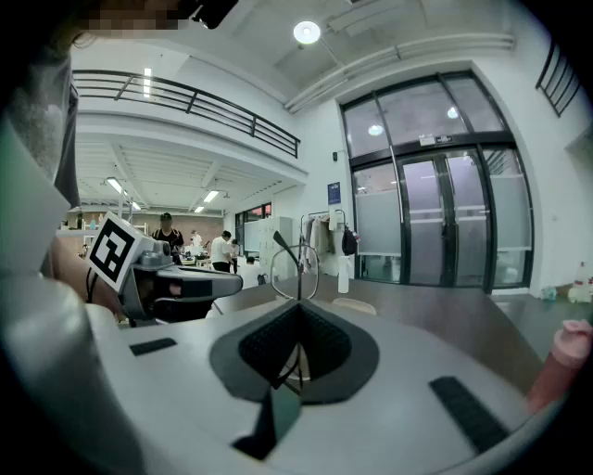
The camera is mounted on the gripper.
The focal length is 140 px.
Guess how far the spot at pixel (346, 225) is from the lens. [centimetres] 243.1 centimetres
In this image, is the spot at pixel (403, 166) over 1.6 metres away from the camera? yep
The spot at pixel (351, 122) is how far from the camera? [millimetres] 2783 millimetres
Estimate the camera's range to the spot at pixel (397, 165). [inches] 85.2 inches
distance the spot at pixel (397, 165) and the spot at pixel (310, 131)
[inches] 92.7 inches
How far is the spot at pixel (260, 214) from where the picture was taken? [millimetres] 5488 millimetres
